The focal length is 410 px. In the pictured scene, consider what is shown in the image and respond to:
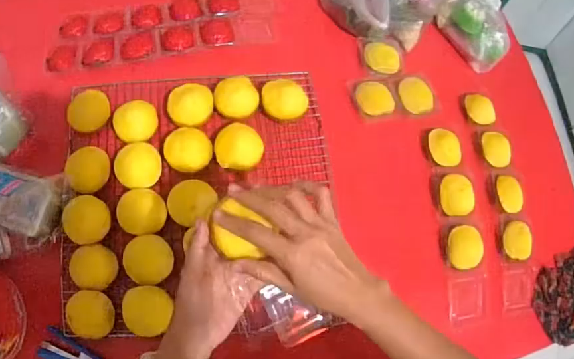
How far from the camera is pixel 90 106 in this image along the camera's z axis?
576 mm

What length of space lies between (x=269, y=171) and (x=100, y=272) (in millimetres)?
283

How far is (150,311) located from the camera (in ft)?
1.608

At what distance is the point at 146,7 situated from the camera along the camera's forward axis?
68.6 centimetres

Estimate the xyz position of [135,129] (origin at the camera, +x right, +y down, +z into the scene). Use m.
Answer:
(-0.222, -0.076, 0.577)

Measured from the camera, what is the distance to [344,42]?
0.716 metres

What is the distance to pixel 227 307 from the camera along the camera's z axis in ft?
1.304

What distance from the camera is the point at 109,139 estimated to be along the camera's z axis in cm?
58.9

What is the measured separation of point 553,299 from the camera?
60.6 cm

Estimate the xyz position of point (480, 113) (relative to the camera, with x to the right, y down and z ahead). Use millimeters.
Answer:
(362, -123, 695)

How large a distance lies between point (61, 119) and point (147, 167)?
0.611 ft

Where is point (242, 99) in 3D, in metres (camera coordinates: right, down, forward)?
(-0.066, -0.121, 0.612)

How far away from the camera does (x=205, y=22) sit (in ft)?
2.265

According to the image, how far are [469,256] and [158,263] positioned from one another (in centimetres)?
46.6

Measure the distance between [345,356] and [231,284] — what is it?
0.227 m

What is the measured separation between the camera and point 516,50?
81.6 centimetres

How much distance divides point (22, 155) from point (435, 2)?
805 mm

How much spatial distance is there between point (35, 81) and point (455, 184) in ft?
2.367
